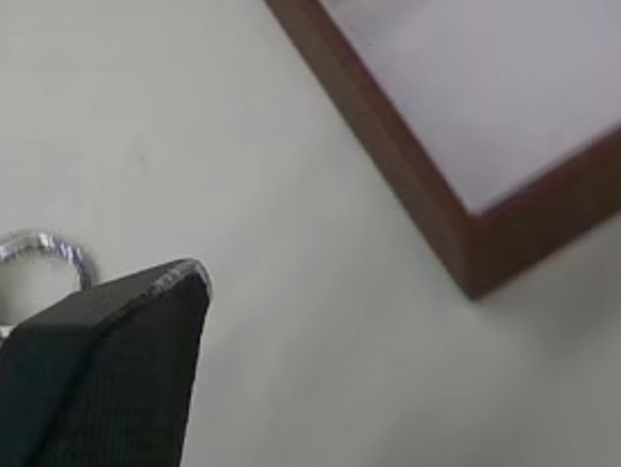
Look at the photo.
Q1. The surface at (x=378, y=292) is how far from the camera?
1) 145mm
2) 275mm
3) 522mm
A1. 1

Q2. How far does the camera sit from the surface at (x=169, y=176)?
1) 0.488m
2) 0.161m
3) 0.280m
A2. 2

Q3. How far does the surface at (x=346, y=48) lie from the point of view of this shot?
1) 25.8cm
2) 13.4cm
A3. 2

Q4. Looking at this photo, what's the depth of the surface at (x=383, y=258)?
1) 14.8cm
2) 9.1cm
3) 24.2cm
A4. 1

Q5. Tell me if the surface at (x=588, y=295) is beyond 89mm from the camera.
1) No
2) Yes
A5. 2

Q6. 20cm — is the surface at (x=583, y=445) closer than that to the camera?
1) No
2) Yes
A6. 2

